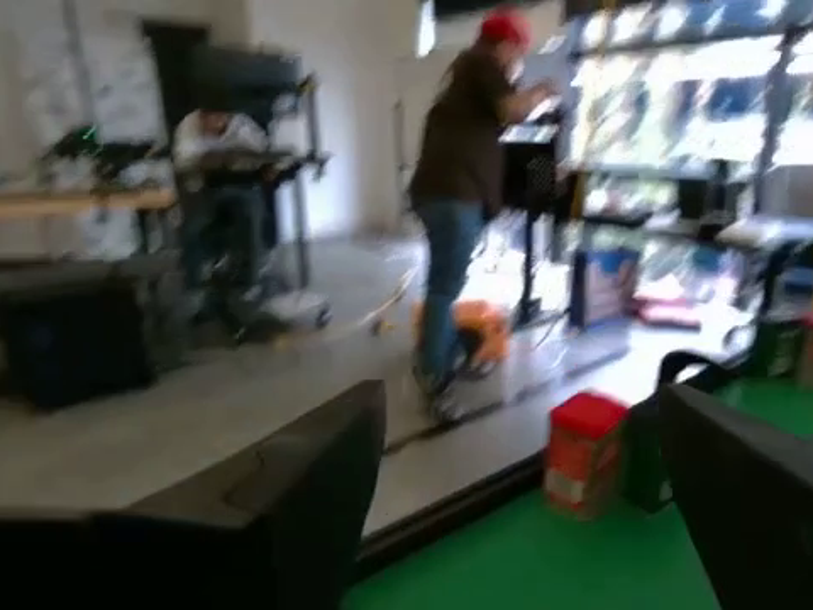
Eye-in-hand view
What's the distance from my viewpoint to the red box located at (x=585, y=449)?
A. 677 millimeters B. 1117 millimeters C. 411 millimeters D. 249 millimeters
C
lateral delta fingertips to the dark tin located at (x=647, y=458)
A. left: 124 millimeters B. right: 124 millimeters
B
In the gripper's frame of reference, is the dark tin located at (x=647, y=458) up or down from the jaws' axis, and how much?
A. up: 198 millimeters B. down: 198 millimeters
B
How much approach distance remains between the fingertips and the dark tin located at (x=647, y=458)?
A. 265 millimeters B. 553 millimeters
A
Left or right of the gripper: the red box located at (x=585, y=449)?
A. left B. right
B
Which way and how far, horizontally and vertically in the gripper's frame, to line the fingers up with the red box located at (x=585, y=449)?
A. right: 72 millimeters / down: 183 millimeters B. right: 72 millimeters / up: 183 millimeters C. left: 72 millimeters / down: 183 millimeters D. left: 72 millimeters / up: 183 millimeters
A
